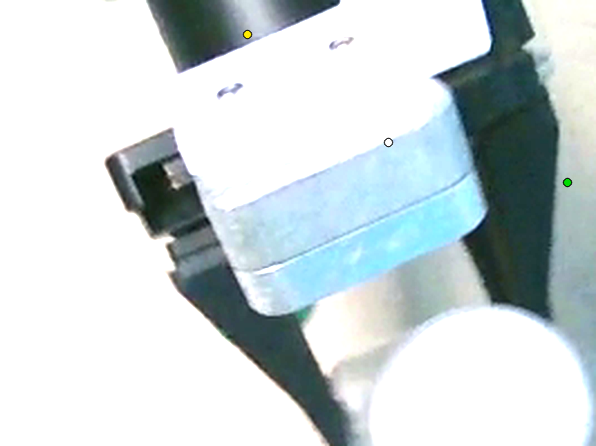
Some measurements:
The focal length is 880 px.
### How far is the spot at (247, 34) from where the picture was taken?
20.3 centimetres

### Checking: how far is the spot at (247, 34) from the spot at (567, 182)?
22.3 centimetres

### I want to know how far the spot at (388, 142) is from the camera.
13.2 centimetres

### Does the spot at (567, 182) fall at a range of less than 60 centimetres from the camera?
yes

